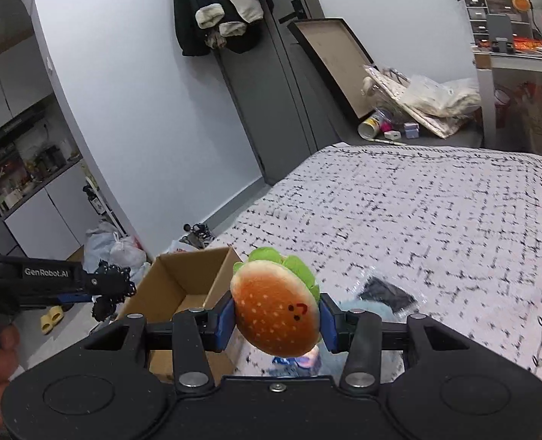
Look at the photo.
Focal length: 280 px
camera range to the point at 350,59 = 90 centimetres
farther from viewpoint the point at 451,187 vs the point at 41,178 = the point at 41,178
measured depth of the point at 375,369 = 6 centimetres
depth gap the point at 119,135 vs the point at 279,220 = 63 centimetres
